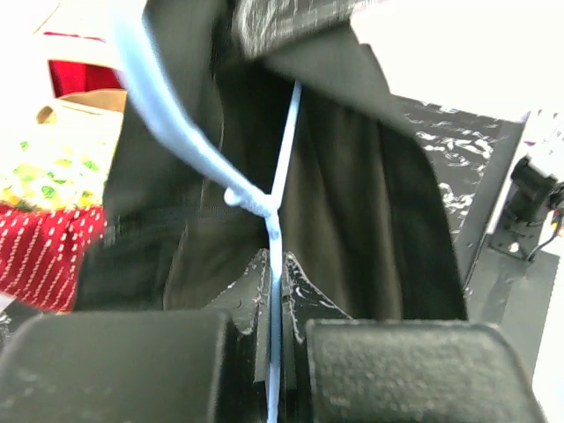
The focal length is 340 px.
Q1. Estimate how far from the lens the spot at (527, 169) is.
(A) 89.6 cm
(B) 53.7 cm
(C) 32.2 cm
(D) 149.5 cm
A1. (B)

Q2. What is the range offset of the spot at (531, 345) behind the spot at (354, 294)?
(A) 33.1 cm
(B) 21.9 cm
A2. (A)

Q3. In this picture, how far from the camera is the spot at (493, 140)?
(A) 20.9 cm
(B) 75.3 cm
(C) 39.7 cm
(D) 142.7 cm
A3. (B)

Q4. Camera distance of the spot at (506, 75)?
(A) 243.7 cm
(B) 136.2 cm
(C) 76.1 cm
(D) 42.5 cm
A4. (C)

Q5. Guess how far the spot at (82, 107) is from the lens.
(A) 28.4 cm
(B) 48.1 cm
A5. (B)

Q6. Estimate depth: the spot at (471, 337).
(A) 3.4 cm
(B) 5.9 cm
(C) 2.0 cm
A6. (A)

